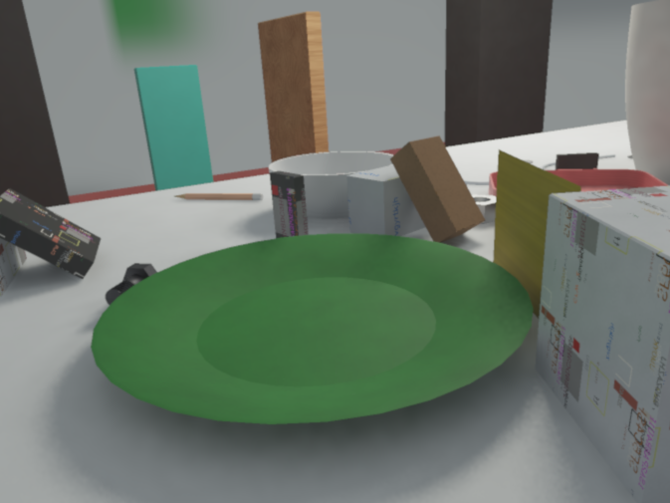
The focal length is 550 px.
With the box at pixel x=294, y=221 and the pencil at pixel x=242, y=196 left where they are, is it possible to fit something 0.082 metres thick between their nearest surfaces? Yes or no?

yes

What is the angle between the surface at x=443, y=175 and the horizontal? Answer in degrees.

54

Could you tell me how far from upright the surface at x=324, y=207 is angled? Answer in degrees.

40

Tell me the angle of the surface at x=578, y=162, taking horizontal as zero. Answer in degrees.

90

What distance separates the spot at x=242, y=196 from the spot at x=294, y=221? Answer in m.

0.223

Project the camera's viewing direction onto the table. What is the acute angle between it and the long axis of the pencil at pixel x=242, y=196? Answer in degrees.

75

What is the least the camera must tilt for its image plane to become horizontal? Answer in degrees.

71

